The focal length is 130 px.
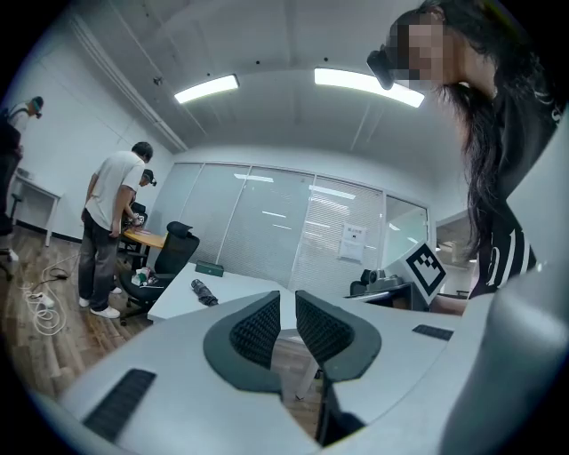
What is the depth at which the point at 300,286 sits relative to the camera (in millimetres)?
1554

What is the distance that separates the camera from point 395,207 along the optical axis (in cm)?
166.7

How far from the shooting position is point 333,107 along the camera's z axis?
5.801 ft

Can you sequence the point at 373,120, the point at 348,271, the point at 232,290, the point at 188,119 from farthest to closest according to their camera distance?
the point at 188,119
the point at 373,120
the point at 348,271
the point at 232,290

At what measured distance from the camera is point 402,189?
1707 millimetres

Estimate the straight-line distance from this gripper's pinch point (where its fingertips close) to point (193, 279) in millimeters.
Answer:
955

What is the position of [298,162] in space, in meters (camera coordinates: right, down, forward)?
(0.221, -1.015, 2.002)

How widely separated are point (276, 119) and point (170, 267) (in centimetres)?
299.2

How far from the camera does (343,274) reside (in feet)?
5.029

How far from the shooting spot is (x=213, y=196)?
201.0 centimetres

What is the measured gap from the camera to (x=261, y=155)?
210.9 cm

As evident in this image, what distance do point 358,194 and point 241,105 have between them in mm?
2730

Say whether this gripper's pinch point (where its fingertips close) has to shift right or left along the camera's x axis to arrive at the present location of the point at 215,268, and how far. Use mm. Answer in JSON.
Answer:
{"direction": "left", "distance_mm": 588}

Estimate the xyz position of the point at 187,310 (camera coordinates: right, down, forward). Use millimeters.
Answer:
(-397, 347, 424)

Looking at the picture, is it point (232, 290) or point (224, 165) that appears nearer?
point (232, 290)

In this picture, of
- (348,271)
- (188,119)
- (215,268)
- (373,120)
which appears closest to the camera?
(215,268)

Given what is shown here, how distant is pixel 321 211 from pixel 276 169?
3.188ft

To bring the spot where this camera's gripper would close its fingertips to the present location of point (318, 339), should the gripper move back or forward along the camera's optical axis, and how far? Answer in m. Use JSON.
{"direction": "back", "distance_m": 0.035}

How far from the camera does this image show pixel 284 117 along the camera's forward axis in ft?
7.207

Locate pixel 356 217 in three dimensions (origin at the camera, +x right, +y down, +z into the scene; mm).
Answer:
(968, -119, 1684)

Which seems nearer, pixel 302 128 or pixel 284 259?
pixel 284 259

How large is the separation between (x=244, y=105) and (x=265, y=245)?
2.698m

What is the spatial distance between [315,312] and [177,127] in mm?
3910

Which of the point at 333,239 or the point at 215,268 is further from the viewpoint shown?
the point at 333,239

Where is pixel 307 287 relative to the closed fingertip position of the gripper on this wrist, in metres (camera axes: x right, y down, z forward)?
(0.271, 0.700, 1.433)

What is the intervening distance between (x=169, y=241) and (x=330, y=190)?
2.126 m

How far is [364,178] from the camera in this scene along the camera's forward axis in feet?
5.972
